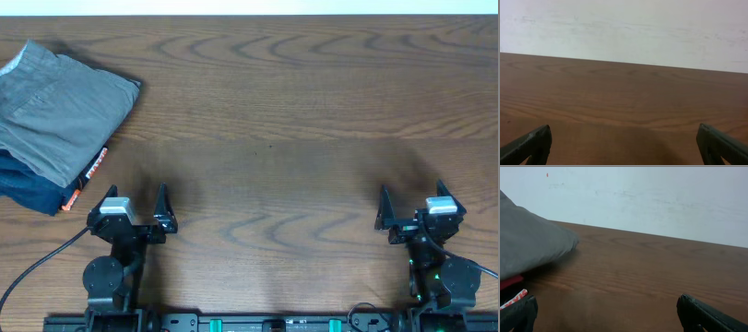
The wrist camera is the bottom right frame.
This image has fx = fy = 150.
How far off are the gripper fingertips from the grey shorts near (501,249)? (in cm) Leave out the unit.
18.7
